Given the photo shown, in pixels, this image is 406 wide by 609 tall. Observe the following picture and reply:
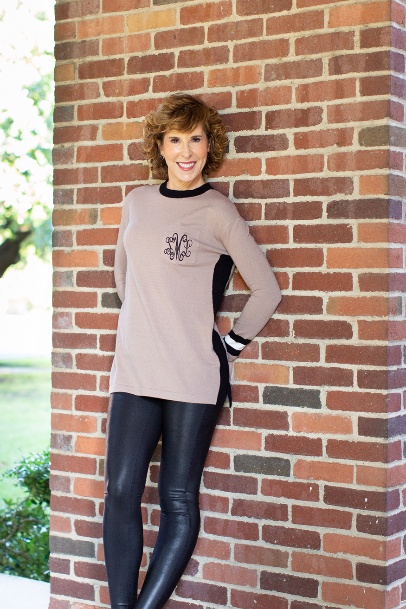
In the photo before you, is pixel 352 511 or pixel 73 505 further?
pixel 73 505

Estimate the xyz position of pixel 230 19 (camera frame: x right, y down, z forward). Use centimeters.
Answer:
(11, -109, 318)

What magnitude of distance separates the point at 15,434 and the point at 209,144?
9735mm

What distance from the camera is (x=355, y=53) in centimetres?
292

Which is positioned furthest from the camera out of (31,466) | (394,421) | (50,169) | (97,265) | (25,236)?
(25,236)

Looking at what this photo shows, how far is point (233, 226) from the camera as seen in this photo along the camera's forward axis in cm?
300

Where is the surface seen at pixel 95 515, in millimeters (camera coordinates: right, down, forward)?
(-450, 886, 3532)

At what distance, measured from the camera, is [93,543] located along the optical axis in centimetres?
354

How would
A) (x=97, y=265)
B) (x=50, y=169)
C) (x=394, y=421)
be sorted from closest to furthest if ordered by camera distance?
(x=394, y=421) → (x=97, y=265) → (x=50, y=169)

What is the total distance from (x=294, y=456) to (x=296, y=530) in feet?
0.87

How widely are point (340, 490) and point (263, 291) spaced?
0.75m

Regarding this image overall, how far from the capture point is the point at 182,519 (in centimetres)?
306

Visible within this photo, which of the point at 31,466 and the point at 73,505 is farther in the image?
the point at 31,466

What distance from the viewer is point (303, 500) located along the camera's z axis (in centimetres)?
306

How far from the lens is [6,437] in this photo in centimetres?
1186

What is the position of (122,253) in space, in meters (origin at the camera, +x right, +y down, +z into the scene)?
(-0.32, -0.20, 3.28)

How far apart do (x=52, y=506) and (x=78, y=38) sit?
6.68 feet

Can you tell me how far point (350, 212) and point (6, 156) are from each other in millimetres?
10994

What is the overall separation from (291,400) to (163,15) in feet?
5.32

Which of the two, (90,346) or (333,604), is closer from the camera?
(333,604)

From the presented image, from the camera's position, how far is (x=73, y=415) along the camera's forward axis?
3.61 meters

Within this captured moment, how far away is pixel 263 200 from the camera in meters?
3.13

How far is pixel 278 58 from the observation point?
3.08 m
